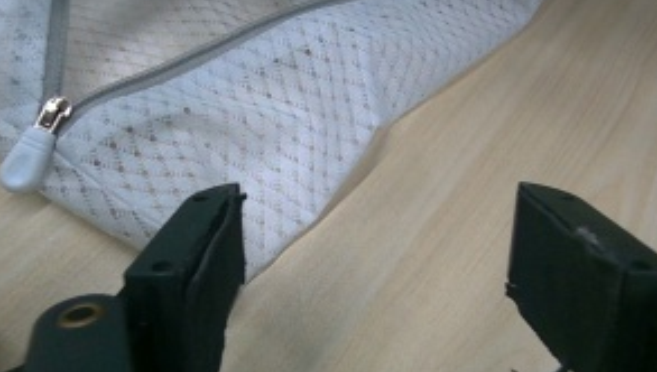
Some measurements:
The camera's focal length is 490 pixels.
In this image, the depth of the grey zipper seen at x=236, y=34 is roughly 17.9 cm.
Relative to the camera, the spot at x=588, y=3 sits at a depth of 22.8 cm.
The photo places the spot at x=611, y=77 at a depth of 20.9 cm.
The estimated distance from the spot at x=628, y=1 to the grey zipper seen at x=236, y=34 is 19.4 cm.
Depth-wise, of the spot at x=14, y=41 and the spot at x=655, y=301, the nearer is the spot at x=655, y=301.
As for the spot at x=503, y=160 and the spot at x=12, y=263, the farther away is the spot at x=503, y=160.
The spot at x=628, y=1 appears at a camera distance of 23.5 cm.
